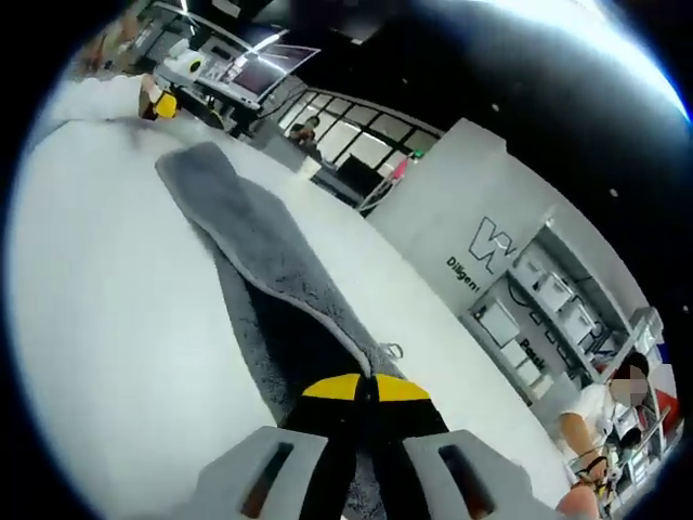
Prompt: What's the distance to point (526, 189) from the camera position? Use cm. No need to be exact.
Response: Approximately 209cm.

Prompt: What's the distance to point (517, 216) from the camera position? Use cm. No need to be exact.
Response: Approximately 215cm.

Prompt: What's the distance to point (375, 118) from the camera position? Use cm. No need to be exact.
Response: Approximately 396cm.

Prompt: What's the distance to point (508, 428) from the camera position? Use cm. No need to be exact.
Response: Approximately 33cm.

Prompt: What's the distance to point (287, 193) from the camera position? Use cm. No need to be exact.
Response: Approximately 52cm.

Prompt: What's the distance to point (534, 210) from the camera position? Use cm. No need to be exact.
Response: Approximately 204cm.

